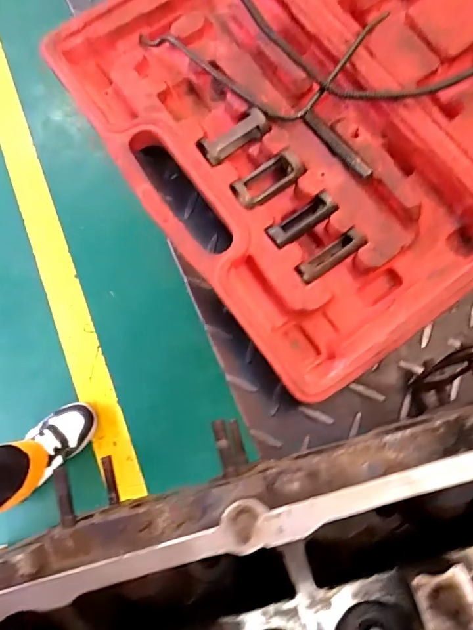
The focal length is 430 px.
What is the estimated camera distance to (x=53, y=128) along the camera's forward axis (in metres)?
1.200

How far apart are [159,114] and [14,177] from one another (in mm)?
1045

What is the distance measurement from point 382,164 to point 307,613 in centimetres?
27.0

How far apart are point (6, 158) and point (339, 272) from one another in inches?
49.05

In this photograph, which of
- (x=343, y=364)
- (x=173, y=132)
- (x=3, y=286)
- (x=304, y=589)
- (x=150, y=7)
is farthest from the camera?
(x=3, y=286)

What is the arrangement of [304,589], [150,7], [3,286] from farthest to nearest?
[3,286]
[150,7]
[304,589]

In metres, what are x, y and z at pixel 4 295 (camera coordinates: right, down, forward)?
(-0.621, -0.052, 1.164)

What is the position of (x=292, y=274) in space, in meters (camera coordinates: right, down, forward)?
(0.037, -0.027, 0.293)

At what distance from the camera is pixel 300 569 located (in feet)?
0.538

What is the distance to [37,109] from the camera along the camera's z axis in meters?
1.243

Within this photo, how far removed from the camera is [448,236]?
313 millimetres

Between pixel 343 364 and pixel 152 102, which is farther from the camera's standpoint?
pixel 152 102

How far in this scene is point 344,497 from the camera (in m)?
0.156

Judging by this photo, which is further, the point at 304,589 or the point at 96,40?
the point at 96,40

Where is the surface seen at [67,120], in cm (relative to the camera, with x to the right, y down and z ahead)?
(-46.6, -53.7, 119.5)

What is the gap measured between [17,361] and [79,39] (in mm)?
967

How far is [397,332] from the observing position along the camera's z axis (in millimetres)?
276

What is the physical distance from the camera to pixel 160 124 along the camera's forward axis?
314mm

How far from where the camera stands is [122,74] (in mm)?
332

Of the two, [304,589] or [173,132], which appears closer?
[304,589]

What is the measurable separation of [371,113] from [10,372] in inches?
43.37

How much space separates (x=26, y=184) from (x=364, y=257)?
3.719ft

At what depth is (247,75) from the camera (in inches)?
12.68
